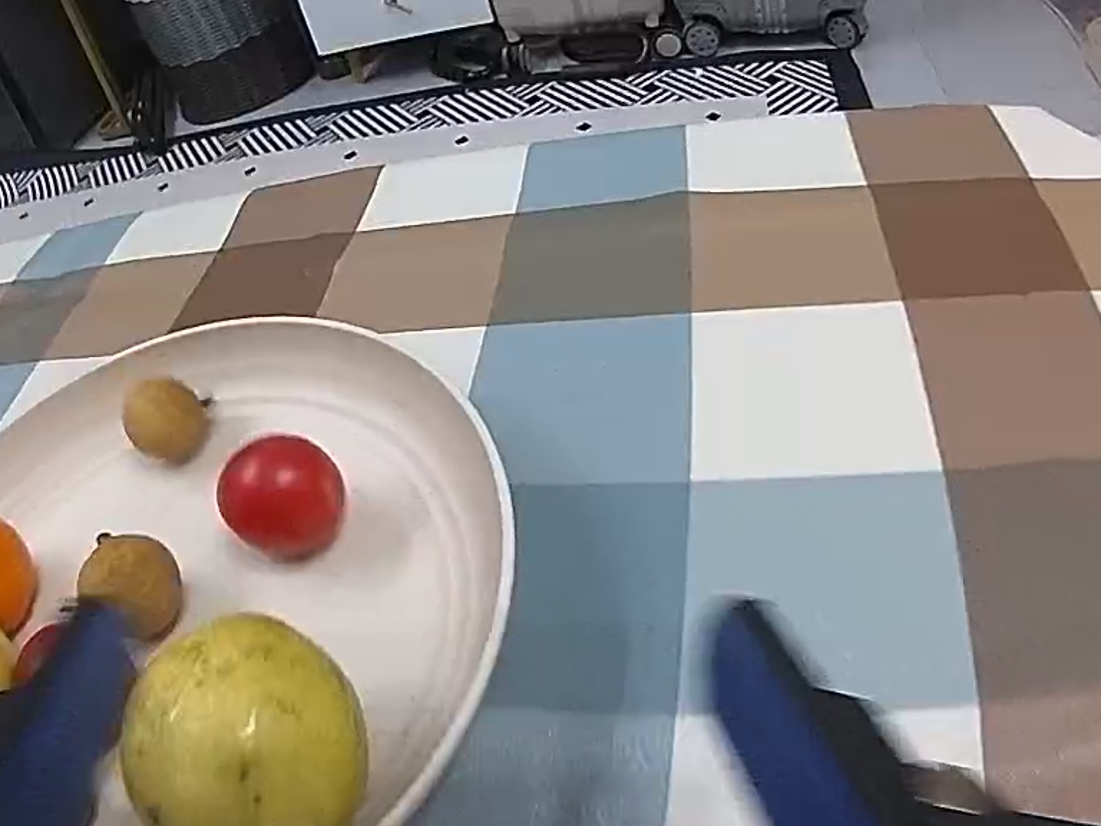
Towing the cherry tomato at 277,491 and the yellow fruit at 245,743 away from the lens together, is the cherry tomato at 277,491 the trailing one? no
In a camera frame with z pointing forward, is the z-offset from the yellow fruit at 245,743 to the cherry tomato at 277,491 positive or negative? positive
